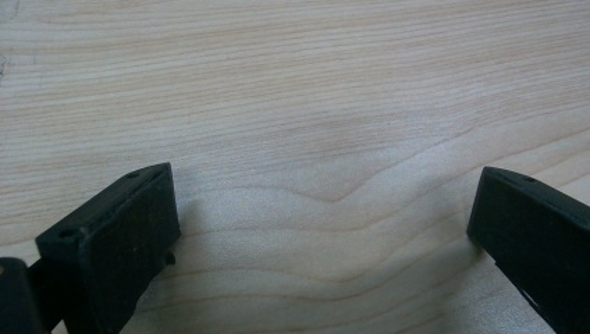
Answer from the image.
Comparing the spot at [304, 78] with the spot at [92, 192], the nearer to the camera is the spot at [92, 192].
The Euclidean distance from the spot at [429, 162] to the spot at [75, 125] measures 153 millimetres.
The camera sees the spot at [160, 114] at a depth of 131 millimetres.
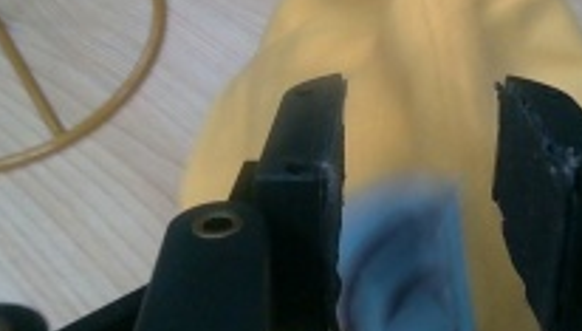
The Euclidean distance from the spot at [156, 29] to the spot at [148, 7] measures 17 millimetres.
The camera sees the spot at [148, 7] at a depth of 317 millimetres.
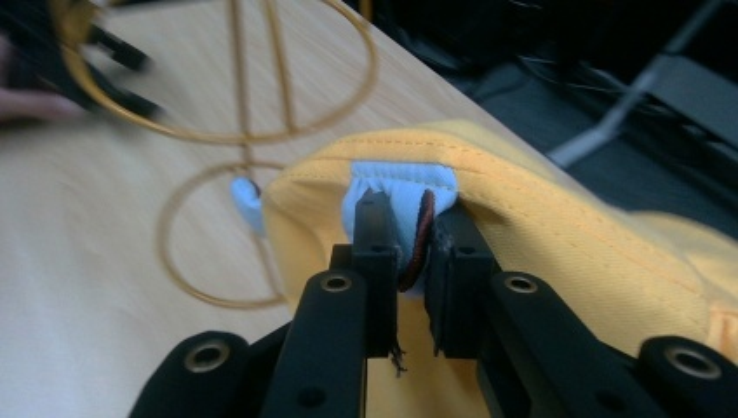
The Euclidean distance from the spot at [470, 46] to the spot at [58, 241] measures 1625 millimetres.
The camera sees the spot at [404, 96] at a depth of 512 millimetres.
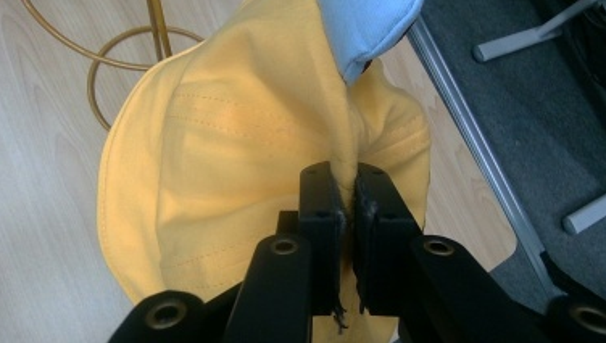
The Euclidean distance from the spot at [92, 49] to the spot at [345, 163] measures 412 millimetres.
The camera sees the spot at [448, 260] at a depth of 67 millimetres.
